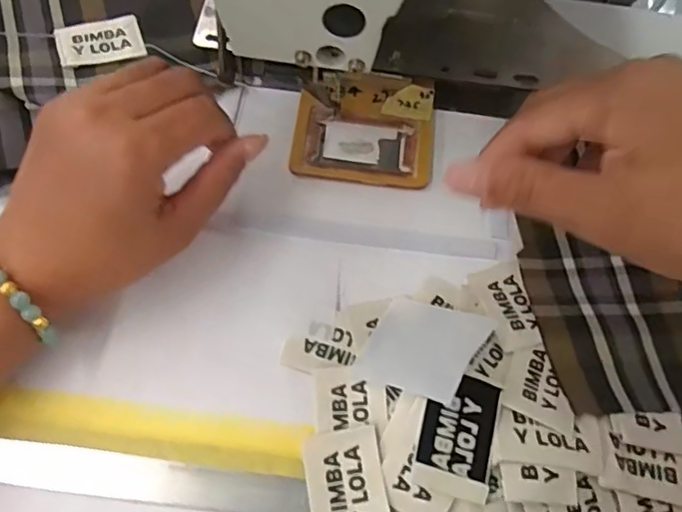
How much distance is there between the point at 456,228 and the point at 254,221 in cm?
11.3

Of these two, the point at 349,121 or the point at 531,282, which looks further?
the point at 349,121

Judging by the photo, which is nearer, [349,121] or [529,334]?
[529,334]

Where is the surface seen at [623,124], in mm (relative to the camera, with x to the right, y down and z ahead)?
(97, -45, 197)

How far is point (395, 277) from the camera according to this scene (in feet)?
1.006

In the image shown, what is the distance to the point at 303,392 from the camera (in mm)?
277

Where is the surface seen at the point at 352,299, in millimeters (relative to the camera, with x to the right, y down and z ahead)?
(6, 23, 298)

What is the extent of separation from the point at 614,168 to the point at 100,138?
7.73 inches

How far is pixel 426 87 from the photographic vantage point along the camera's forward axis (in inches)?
14.10

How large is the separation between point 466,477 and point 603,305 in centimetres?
12.3

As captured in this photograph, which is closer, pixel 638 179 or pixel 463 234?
pixel 638 179

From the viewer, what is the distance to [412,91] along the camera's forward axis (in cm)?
35.6

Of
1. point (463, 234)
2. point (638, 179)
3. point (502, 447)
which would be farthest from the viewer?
point (463, 234)

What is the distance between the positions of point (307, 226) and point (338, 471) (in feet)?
0.425

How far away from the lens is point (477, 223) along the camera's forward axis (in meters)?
0.323

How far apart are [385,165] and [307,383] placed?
13.8 cm

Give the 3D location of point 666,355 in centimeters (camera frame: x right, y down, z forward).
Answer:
(16.5, 5.1, 29.0)

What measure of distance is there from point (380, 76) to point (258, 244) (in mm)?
136

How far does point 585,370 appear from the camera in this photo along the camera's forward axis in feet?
0.909

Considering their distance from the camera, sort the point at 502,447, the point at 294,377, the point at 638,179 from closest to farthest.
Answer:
the point at 638,179 < the point at 502,447 < the point at 294,377

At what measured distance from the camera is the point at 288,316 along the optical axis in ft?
0.957

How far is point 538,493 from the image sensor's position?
0.241 metres

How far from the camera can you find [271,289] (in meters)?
0.298
